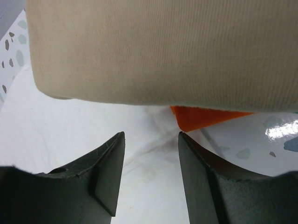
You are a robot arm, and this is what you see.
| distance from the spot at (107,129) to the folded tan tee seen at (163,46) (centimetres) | 16.4 |
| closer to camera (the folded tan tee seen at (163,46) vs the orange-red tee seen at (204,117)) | folded tan tee |
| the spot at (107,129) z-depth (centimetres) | 20.6 |
